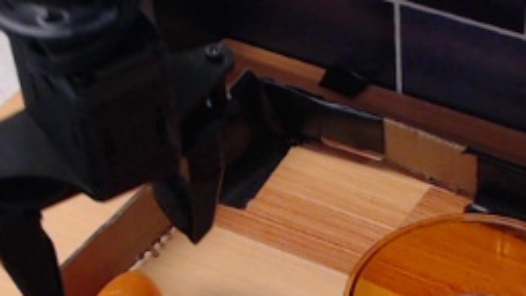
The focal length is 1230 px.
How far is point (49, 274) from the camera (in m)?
0.39
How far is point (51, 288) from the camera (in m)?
0.40
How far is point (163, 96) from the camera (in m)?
0.34
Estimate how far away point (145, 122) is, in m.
0.34
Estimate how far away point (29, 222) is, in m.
0.37
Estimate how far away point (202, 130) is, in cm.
39.3
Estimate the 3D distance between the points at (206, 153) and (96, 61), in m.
0.08
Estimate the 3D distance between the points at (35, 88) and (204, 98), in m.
0.06
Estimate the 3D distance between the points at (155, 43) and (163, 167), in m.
0.04
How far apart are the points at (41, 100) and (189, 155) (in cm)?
5.4
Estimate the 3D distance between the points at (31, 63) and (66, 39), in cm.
2.2
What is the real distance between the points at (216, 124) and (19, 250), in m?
0.07
